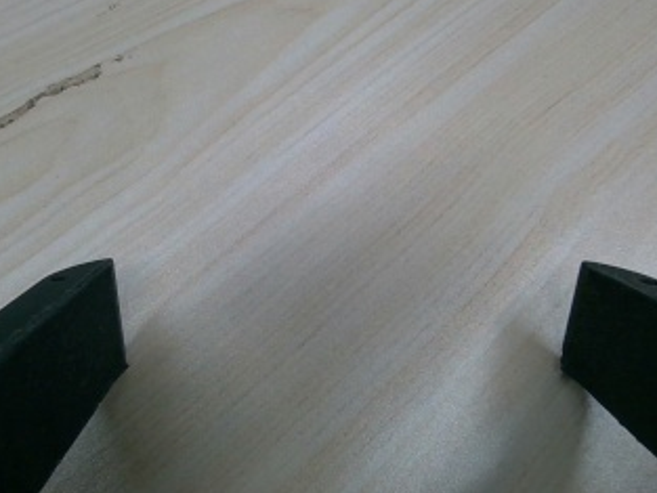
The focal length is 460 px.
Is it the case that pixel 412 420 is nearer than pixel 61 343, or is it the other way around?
pixel 61 343

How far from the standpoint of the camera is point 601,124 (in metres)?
0.13

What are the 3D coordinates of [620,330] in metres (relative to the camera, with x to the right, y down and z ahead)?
(0.047, 0.014, 0.076)

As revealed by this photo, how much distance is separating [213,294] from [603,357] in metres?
0.08

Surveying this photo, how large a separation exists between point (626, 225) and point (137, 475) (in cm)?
12.8

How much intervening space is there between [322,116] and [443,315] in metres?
0.07

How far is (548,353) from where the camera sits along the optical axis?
10.4cm

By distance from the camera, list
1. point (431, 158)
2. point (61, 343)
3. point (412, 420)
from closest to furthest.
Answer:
1. point (61, 343)
2. point (412, 420)
3. point (431, 158)

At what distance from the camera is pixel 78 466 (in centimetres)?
8.8

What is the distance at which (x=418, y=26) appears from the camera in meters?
0.15

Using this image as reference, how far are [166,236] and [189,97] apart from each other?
46mm

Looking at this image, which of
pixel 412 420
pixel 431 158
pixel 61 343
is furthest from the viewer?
pixel 431 158

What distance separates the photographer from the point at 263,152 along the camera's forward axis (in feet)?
0.41

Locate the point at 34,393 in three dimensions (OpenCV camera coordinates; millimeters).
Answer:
(-41, 20, 60)

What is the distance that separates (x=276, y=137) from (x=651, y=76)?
0.382 ft

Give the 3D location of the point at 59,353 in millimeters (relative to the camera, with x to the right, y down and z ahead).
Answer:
(-40, 16, 66)

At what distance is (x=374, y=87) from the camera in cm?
13.7

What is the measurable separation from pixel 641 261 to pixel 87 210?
5.47 inches

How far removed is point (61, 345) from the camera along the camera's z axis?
0.07 metres

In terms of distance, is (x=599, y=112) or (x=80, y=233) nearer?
(x=80, y=233)

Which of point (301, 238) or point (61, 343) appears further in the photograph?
point (301, 238)

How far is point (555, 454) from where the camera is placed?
95 mm

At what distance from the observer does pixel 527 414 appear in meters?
0.10
